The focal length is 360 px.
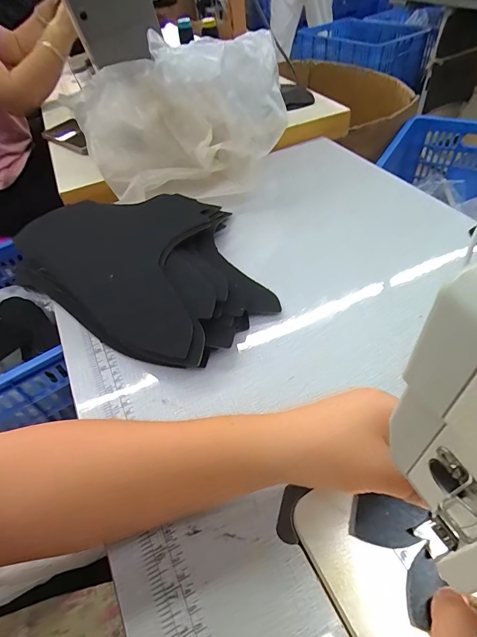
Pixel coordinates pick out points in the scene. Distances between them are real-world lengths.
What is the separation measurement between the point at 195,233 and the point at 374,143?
0.919 meters

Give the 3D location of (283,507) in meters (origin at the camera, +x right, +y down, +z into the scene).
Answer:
(0.034, 0.142, 0.270)

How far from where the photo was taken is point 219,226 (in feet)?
1.616

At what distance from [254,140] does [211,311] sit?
33.5cm

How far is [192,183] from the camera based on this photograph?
567 mm

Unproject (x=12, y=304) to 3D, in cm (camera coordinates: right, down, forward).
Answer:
(-48.1, -3.0, 76.2)

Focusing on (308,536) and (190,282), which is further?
(190,282)

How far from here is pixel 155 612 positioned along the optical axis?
0.237 meters

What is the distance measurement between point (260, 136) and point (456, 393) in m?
0.526

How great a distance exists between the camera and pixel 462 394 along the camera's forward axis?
11.2 cm

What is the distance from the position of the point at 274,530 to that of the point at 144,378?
18.0cm

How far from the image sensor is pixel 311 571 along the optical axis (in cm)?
24.5

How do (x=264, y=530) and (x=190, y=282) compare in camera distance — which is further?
(x=190, y=282)

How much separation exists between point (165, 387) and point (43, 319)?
555 millimetres

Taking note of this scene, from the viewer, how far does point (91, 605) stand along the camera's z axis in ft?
1.261

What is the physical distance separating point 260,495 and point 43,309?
717 millimetres

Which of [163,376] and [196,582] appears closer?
[196,582]

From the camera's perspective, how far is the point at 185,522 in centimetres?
26.9

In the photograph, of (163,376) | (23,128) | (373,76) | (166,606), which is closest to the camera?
(166,606)

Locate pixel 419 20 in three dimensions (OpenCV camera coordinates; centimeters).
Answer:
(95.7, -157.6, 189.8)

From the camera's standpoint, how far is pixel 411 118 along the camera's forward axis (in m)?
1.086

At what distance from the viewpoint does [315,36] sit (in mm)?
2111

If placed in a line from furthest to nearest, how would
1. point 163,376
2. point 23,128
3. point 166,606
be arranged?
1. point 23,128
2. point 163,376
3. point 166,606
